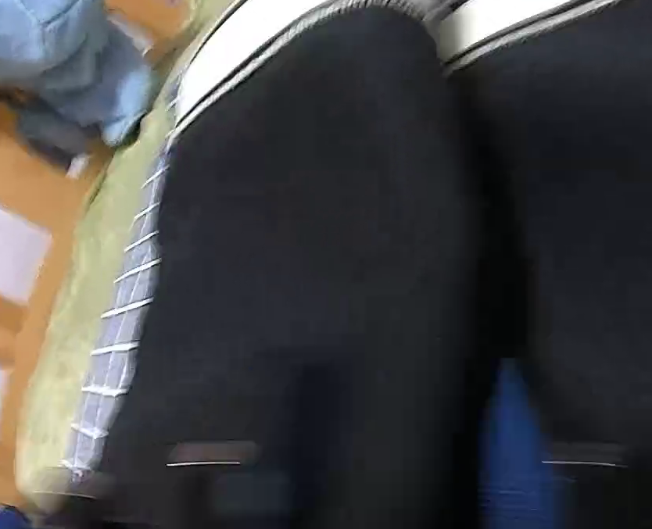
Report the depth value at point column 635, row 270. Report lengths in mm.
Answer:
99 mm.
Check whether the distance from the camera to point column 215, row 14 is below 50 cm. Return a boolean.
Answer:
False
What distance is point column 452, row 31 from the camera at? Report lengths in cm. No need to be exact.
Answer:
Around 17 cm.
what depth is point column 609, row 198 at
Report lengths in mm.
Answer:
Roughly 108 mm.
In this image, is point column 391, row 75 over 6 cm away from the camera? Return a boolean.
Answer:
True
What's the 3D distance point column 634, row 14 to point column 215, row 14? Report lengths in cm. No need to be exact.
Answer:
Looks like 83 cm.
